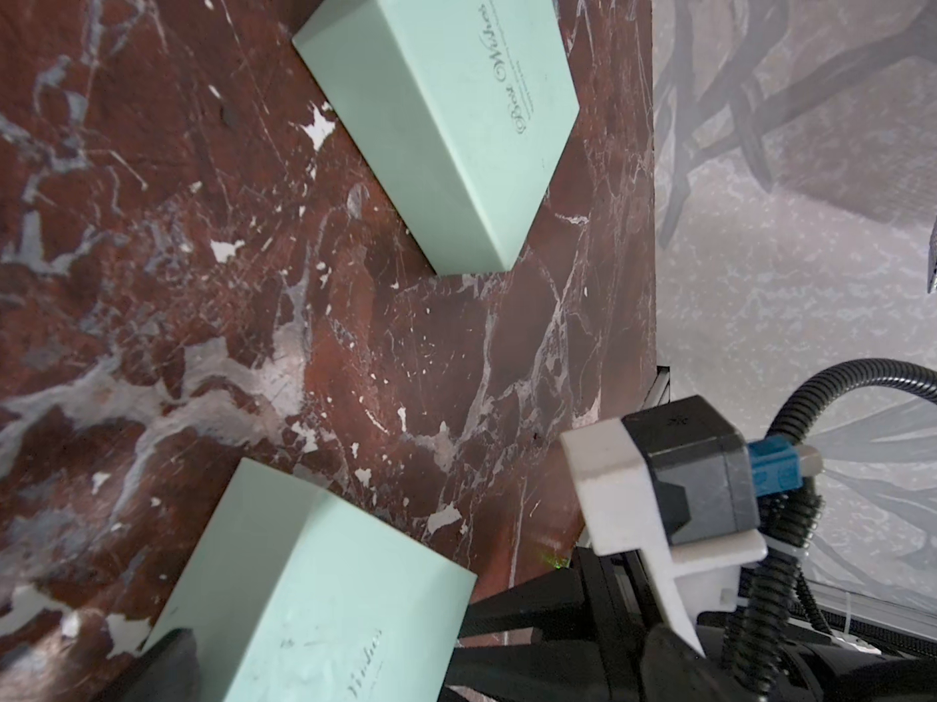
(1) sideways and vertical correction to aim the gripper at the mint jewelry box at x=446, y=81?
Solution: 0.8 cm to the right, then 10.6 cm up
(2) Along the approach vector, what's the offset from the TCP to the mint jewelry box at x=446, y=81?
Solution: 9.3 cm
